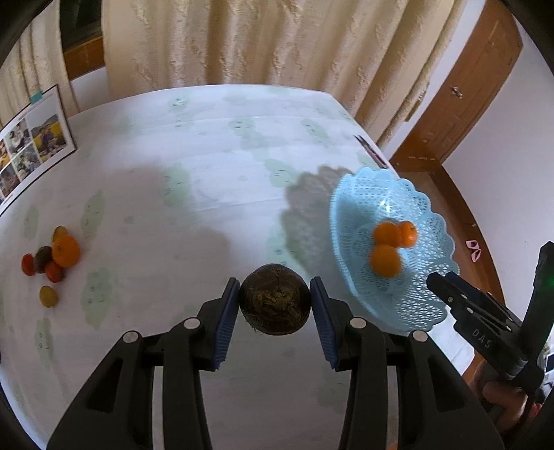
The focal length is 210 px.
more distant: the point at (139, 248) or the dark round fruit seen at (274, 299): The point at (139, 248)
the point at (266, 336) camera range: 18.7 centimeters
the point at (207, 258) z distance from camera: 21.3 centimeters
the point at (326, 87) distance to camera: 64.0 centimeters
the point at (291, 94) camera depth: 41.9 centimeters
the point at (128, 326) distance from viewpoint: 15.9 centimeters
